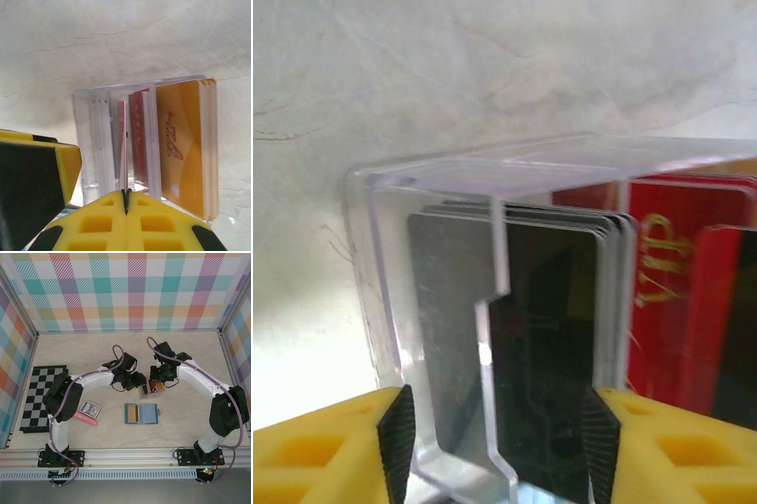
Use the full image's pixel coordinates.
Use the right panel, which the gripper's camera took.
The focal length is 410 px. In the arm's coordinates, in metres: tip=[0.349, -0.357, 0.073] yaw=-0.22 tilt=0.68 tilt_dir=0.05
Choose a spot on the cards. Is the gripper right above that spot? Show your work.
Cards: pixel (681, 305)
Spot straight below the gripper: (399, 328)
Offset right in the picture ≈ 0.061 m
Offset up in the picture ≈ 0.013 m
Picture right, in the arm's axes = (cos(yaw), sin(yaw)) = (cos(-0.22), sin(-0.22)) = (0.976, -0.218)
Picture up, in the arm's axes = (-sin(yaw), cos(yaw)) = (0.218, 0.976)
Move = offset right * picture right + offset up * picture up = 0.061 * (0.976, -0.218) + 0.013 * (0.218, 0.976) = (0.062, -0.001) m
Target = tip + move = (0.349, -0.357) + (0.062, -0.001) = (0.411, -0.358) m
Length of the move = sqrt(0.062^2 + (-0.001)^2) = 0.062 m
Lined up (within 0.02 m)? 0.062 >= 0.02, so no
